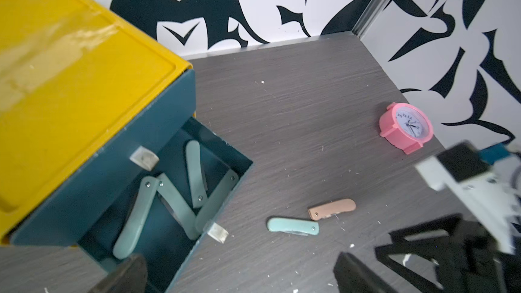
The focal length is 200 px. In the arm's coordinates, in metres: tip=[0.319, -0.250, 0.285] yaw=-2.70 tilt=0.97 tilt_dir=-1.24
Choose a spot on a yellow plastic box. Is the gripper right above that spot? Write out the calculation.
Yellow plastic box: at (52, 86)
Going straight down, the gripper lands at: (211, 268)
Offset right in the image ~ -0.147 m
Offset up in the image ~ 0.122 m
Image right, in the arm's axes = (cos(yaw), sin(yaw)) = (cos(-2.70), sin(-2.70)) = (-0.904, -0.427)
Image up, in the arm's axes = (-sin(yaw), cos(yaw)) = (0.427, -0.904)
Move = offset right * image right + offset up * image up = -0.147 * (-0.904, -0.427) + 0.122 * (0.427, -0.904) = (0.185, -0.048) m
Target = tip + move = (0.319, -0.250) + (0.185, -0.048) = (0.504, -0.298) m
Distance to move = sqrt(0.185**2 + (-0.048)**2) = 0.191 m
Lined up (within 0.02 m)? 0.191 >= 0.02, so no
